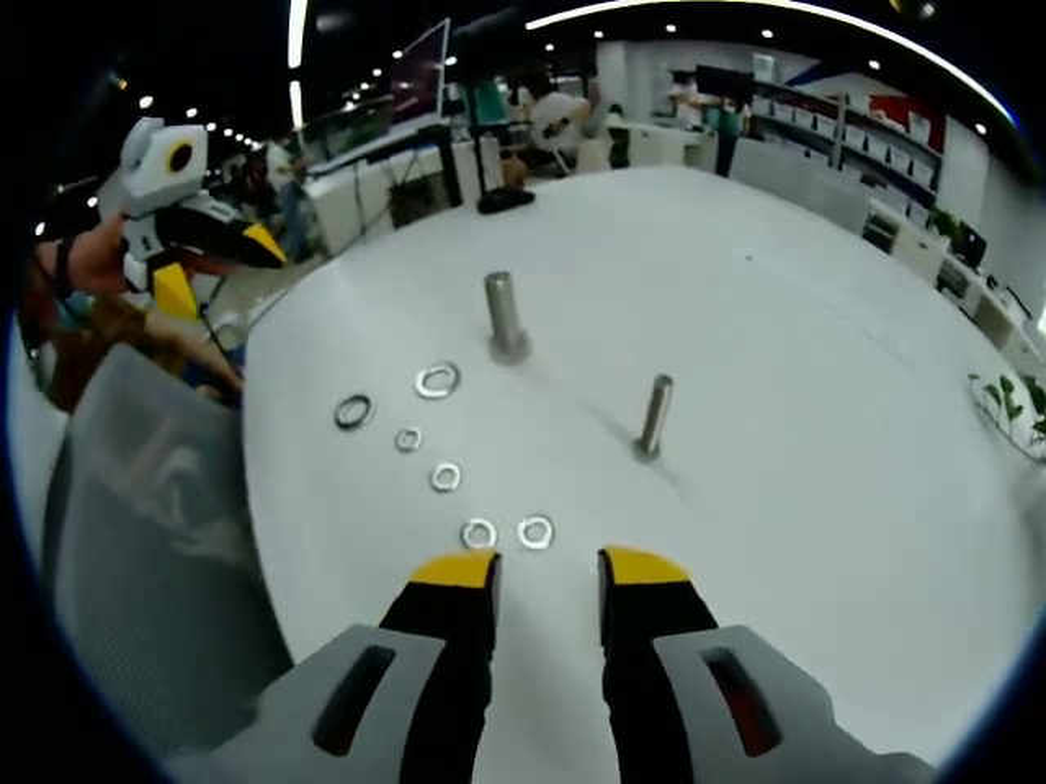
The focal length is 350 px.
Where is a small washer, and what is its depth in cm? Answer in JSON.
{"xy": [445, 368], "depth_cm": 26.1}
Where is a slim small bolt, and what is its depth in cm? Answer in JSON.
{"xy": [648, 445], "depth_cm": 18.4}
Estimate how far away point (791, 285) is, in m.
0.322
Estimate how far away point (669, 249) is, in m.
0.382
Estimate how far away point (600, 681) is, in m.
0.114
